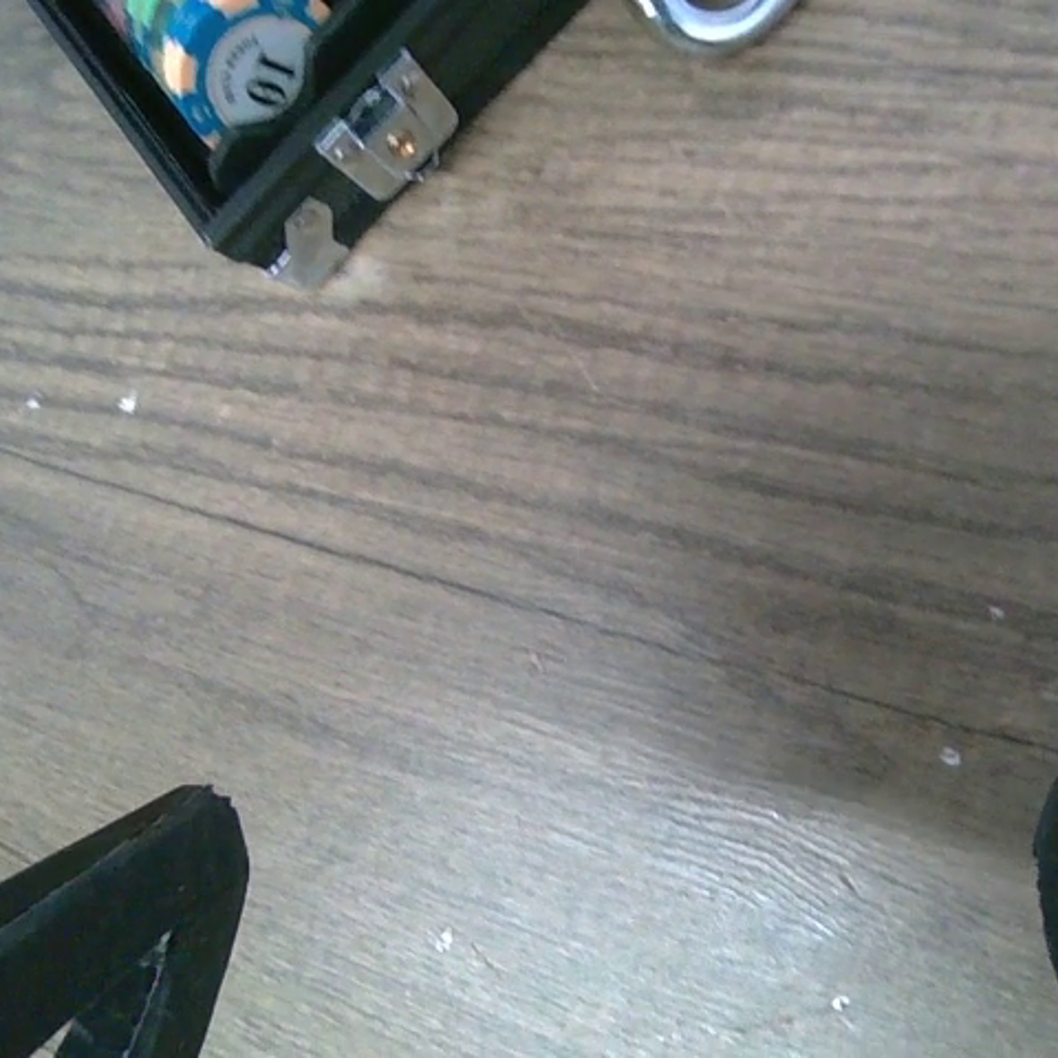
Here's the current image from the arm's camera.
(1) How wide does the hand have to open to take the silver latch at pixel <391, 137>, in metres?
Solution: About 0.026 m.
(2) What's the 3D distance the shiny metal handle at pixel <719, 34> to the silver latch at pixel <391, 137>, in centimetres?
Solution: About 7.1 cm.
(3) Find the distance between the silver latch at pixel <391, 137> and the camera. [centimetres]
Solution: About 17.9 cm.
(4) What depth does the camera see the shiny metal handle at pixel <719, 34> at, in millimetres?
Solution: About 174 mm.
